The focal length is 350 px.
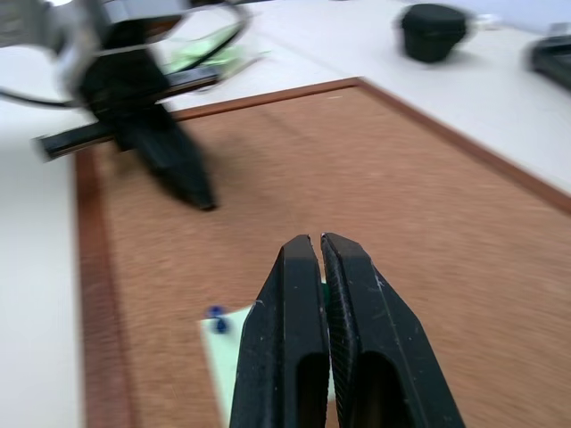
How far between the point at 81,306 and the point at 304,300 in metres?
0.138

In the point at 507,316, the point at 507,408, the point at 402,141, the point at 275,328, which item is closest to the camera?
the point at 275,328

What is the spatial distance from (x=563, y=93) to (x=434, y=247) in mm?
336

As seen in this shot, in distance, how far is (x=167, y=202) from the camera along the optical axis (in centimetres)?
22.1

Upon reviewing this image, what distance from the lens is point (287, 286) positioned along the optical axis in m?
0.070

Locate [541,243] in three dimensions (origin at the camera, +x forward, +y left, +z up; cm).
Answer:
(19.3, -14.6, -1.6)

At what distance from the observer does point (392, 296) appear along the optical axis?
0.230 feet

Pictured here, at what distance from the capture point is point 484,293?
0.168 m

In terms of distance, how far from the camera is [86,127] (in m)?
0.222

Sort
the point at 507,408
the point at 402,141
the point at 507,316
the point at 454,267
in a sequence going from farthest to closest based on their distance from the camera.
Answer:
the point at 402,141 → the point at 454,267 → the point at 507,316 → the point at 507,408

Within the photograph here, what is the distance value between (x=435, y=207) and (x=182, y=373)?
0.562ft

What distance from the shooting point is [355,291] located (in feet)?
0.229

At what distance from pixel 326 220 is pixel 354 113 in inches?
5.99

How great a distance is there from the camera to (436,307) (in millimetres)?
162

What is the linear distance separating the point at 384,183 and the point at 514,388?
0.137m

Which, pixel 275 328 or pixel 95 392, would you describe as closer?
pixel 275 328

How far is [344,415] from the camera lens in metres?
0.065

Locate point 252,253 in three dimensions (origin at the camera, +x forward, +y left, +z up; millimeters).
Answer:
(189, 15, -21)

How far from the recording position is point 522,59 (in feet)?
1.535

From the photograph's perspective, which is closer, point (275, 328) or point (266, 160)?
point (275, 328)

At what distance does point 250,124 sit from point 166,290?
0.178 metres

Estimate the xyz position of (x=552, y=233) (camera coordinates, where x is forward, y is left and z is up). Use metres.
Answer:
(0.199, -0.157, -0.011)

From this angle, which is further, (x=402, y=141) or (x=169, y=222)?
(x=402, y=141)
